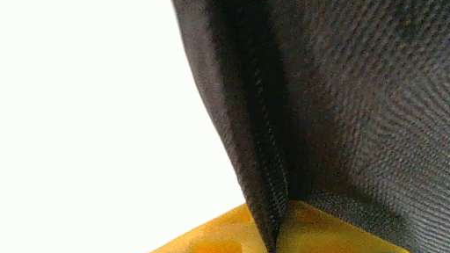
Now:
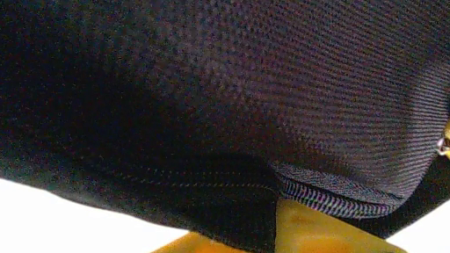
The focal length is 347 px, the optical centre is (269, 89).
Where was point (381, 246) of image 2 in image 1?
on the gripper
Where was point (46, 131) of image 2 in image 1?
on the gripper
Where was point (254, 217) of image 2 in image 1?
on the gripper
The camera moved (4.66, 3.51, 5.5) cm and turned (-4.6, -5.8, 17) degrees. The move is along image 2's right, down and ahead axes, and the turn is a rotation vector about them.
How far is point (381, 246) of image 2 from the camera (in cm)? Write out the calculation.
In image 1: it moves with the camera, so can't triangulate
Depth by eye ≈ 6.7 cm
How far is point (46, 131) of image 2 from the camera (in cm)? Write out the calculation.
In image 1: it moves with the camera, so can't triangulate
Depth by eye ≈ 5.3 cm
